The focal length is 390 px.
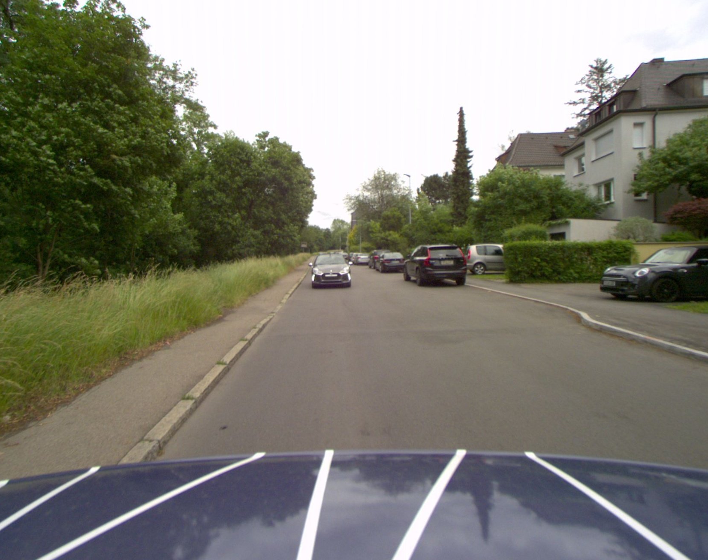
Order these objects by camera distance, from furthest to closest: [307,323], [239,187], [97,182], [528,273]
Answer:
[239,187] > [528,273] > [97,182] > [307,323]

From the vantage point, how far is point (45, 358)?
408 centimetres

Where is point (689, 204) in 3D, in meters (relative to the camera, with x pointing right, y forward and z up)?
(15.01, 18.44, 3.45)

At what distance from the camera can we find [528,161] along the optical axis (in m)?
37.5

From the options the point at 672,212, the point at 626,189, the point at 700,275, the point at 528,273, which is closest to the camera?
the point at 700,275

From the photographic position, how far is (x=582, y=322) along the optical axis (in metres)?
8.31

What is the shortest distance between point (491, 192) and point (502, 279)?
8394mm

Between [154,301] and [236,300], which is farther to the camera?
[236,300]

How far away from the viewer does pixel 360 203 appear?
180 ft

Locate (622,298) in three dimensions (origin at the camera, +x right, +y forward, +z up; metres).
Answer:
(6.72, 10.37, -0.44)

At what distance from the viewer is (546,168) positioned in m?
37.3

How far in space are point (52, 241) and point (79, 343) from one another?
32.9 feet

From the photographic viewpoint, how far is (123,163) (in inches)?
443

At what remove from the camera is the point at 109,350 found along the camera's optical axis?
17.0 ft

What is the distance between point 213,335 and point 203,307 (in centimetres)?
65

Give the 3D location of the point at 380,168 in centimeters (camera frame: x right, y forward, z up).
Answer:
(338, 5405, 1563)

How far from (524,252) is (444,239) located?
59.5 feet

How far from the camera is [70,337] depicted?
4539mm

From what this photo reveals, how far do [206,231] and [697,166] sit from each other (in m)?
33.9

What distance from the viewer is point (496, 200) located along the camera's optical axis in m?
25.1

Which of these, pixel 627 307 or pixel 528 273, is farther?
pixel 528 273

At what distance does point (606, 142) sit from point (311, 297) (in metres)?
21.8
